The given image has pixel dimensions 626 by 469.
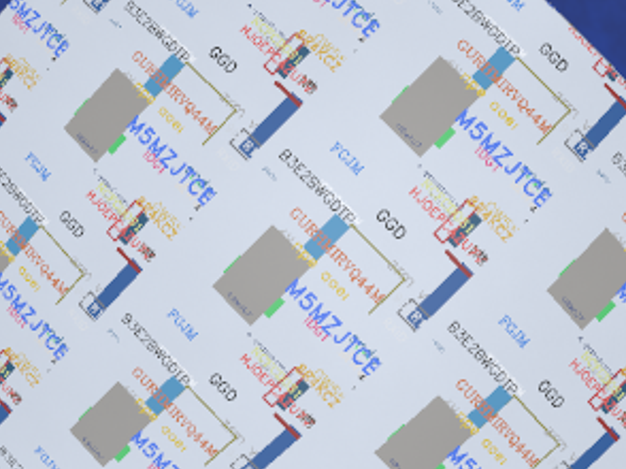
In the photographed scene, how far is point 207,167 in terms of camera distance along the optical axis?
153mm

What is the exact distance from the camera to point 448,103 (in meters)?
0.147

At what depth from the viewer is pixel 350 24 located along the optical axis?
0.489 ft

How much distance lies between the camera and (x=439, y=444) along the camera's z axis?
14.9cm

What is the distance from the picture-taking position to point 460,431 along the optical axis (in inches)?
5.83

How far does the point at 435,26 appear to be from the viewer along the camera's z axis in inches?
5.79

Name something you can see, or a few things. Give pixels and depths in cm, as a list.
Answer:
- box [318,312]: 15.1 cm

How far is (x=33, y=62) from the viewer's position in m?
0.157

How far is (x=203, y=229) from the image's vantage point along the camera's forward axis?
0.503 feet
